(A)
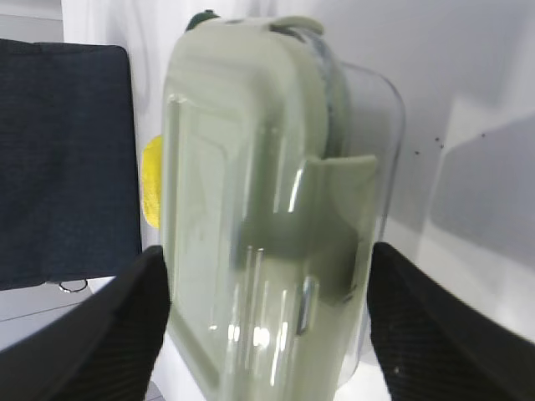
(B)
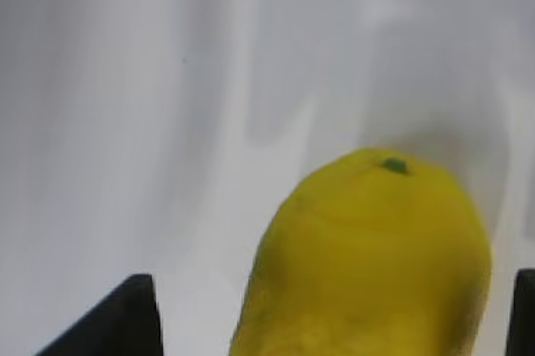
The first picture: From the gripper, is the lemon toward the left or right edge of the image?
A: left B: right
A
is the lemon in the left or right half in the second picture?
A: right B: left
A
